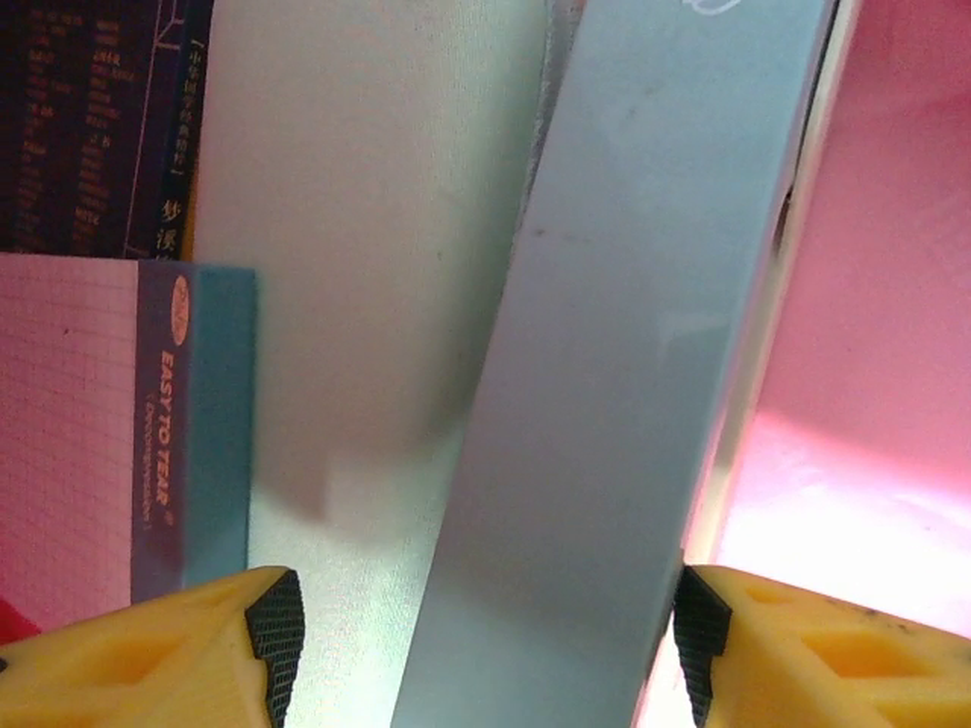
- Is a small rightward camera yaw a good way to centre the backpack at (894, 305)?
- yes
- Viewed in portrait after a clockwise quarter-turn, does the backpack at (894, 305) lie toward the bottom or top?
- bottom
